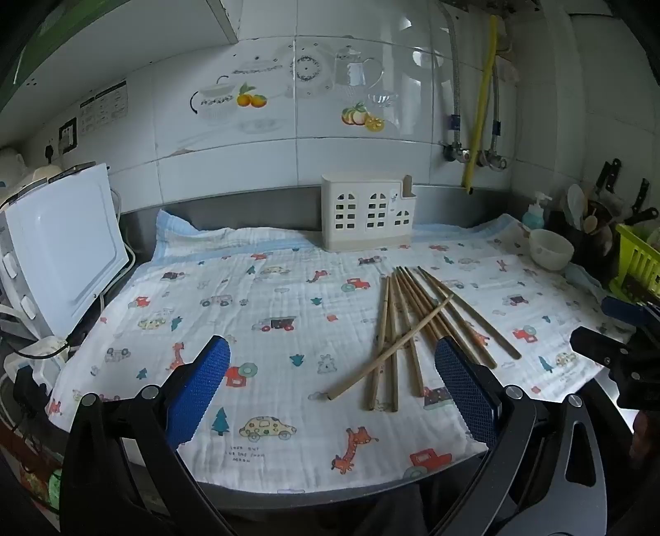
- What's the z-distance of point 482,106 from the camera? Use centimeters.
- About 45.5 centimeters
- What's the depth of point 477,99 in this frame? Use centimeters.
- About 49.3 centimeters
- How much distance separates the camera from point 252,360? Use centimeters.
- About 26.5 centimeters
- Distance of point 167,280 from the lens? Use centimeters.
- About 40.0 centimeters
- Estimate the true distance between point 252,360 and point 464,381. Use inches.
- About 9.5 inches
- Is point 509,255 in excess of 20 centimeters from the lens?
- Yes
